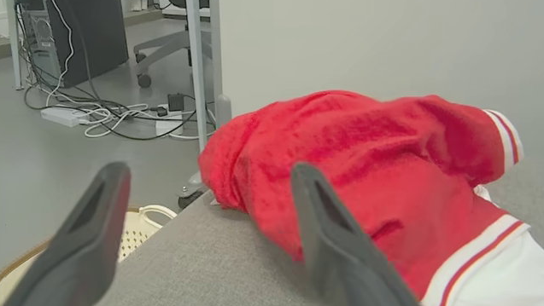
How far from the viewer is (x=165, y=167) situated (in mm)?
1298

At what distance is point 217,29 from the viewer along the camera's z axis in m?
0.967

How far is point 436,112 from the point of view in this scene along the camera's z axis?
30.3 cm

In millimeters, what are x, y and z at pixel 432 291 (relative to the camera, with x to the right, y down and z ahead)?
(91, 79, 250)

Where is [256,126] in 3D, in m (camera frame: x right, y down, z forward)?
(-0.015, -0.023, 0.378)

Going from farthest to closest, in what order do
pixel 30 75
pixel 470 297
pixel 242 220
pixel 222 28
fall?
pixel 30 75, pixel 222 28, pixel 242 220, pixel 470 297

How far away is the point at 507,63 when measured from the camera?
2.337 feet

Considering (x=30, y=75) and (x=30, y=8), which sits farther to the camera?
(x=30, y=75)

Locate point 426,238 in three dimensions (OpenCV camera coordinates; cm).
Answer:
(9.0, 5.1, 25.9)

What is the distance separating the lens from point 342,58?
2.775 ft

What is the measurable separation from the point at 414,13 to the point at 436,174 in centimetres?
54.1

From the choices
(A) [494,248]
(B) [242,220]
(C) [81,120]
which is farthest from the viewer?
(C) [81,120]

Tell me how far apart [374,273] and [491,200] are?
34.7 cm

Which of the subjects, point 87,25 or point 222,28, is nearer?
point 222,28

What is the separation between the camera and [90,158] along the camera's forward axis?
1.393 metres

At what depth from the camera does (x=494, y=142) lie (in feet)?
1.033

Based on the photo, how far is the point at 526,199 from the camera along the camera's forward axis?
381 millimetres

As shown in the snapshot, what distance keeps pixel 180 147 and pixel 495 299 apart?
1233mm

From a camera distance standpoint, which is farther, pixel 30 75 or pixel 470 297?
pixel 30 75

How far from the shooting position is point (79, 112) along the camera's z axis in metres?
1.661

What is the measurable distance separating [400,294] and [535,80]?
2.483ft

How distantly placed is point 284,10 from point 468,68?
0.360 m

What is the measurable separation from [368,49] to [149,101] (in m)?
1.142
